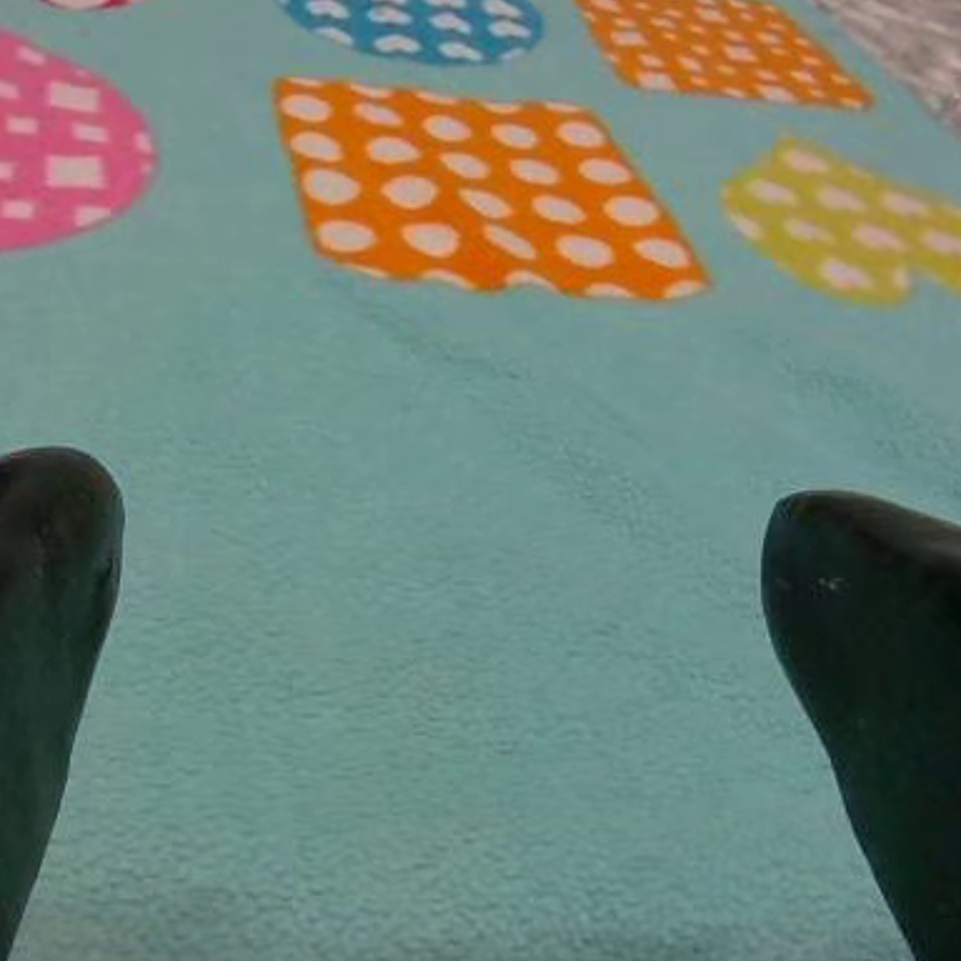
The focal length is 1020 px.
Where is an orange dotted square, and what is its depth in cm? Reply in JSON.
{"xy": [424, 183], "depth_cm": 35.8}
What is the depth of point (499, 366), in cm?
29.0
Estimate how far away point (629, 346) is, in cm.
31.0
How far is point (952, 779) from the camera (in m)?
0.07
